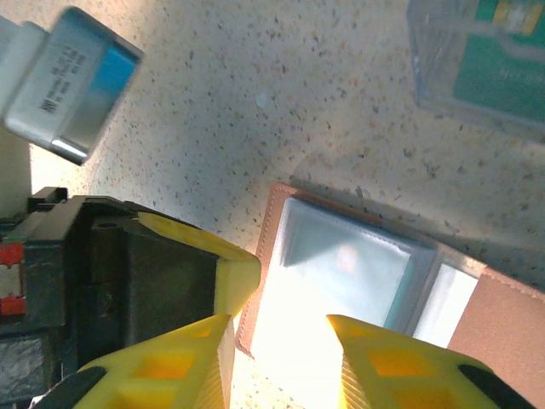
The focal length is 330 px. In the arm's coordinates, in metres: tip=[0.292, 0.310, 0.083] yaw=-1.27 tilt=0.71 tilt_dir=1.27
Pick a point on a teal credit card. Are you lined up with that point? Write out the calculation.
Teal credit card: at (496, 81)
Spot straight below the gripper: (358, 280)
Gap right in the image ≈ 0.046 m
Gap up in the image ≈ 0.076 m
Image right, in the arm's axes = (cos(yaw), sin(yaw)) = (cos(-1.27), sin(-1.27)) = (0.296, -0.955)
Image up, in the arm's axes = (-sin(yaw), cos(yaw)) = (0.955, 0.296)
Move = gap right × image right + gap up × image up = 0.046 × (0.296, -0.955) + 0.076 × (0.955, 0.296) = (0.086, -0.021) m
Target = tip + move = (0.292, 0.310) + (0.086, -0.021) = (0.378, 0.289) m
Distance to move = √(0.086² + (-0.021)²) = 0.089 m
Lined up (within 0.02 m)? 0.089 ≥ 0.02, so no
